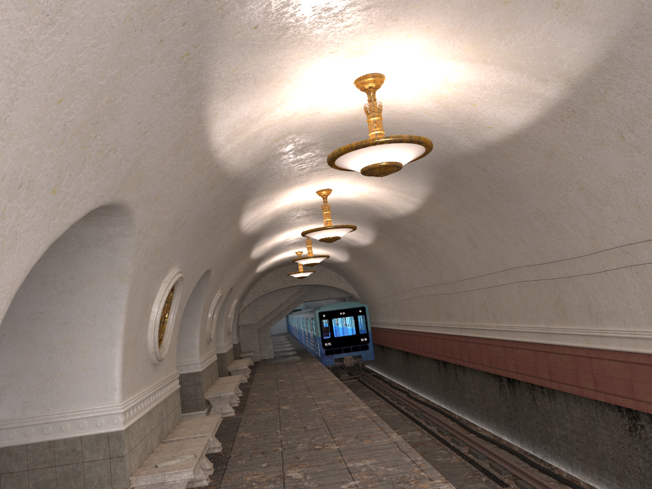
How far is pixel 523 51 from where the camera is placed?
15.5 feet

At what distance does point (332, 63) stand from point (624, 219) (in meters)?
3.50

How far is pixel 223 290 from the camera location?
14.0 m

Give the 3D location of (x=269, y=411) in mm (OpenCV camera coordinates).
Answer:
(-1136, 3368, 11380)

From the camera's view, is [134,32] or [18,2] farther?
[134,32]

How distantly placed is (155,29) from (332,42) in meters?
1.84

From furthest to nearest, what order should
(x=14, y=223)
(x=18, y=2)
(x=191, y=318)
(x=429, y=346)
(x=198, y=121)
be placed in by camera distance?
1. (x=429, y=346)
2. (x=191, y=318)
3. (x=198, y=121)
4. (x=14, y=223)
5. (x=18, y=2)

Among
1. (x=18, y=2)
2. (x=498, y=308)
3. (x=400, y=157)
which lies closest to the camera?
(x=18, y=2)

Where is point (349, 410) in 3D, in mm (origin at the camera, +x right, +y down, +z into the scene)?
(429, 3063, 10426)

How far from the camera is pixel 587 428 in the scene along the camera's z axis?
7.83 metres

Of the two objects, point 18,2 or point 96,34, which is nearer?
point 18,2

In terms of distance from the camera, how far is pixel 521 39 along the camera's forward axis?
179 inches

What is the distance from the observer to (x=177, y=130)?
14.0 ft

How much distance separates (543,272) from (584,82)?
386 cm

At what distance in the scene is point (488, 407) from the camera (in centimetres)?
1152

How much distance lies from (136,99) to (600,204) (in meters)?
4.95

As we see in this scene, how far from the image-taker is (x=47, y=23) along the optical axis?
2.28 m

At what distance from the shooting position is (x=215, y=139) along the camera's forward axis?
16.8ft

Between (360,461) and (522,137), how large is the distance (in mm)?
4240

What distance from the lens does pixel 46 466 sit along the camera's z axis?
5332mm

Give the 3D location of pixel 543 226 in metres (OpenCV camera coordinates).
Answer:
(2.86, -0.24, 7.43)

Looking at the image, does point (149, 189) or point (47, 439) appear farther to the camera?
point (47, 439)

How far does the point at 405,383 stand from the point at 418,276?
5925mm
